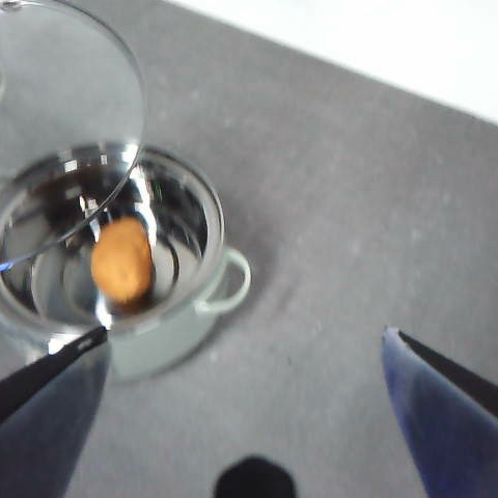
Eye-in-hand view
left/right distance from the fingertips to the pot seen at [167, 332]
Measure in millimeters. My estimate is 74 mm left.
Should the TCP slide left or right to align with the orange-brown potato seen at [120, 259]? It's left for the orange-brown potato seen at [120, 259].
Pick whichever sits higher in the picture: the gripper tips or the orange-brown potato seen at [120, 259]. In the picture, the orange-brown potato seen at [120, 259] appears higher than the gripper tips.
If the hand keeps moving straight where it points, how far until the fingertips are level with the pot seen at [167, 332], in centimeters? Something like 26.4 cm.
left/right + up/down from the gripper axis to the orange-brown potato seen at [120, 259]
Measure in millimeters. The gripper should go 128 mm left and 111 mm down.
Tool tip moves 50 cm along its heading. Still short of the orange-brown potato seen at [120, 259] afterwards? no
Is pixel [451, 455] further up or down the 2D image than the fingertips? In the 2D image, pixel [451, 455] appears further down.
